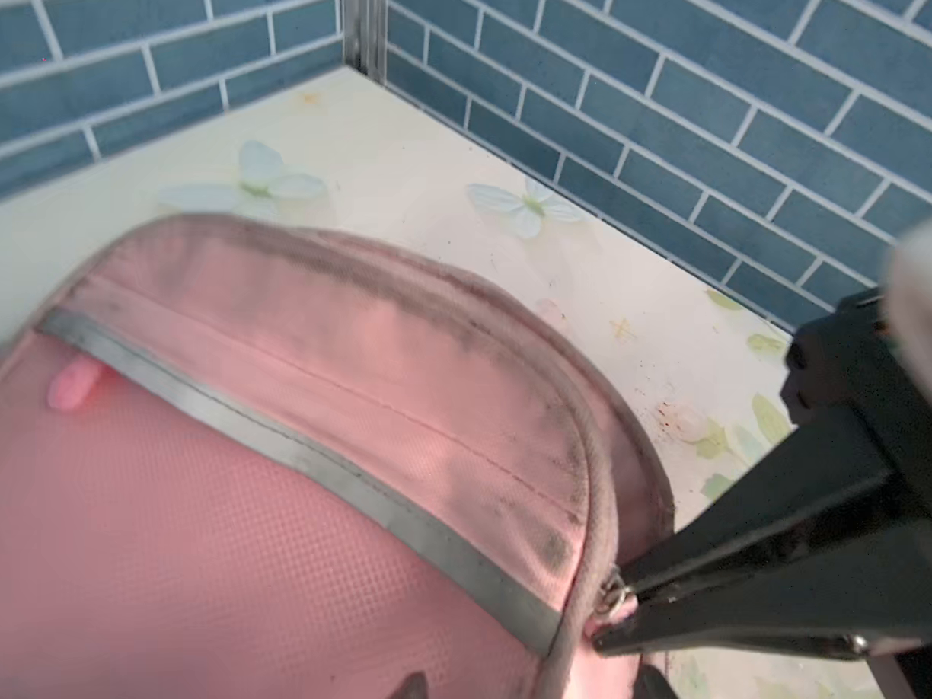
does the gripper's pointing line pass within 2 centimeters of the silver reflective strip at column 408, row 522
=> no
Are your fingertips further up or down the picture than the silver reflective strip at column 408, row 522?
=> down
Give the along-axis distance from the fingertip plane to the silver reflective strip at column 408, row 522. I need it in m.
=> 0.050 meters
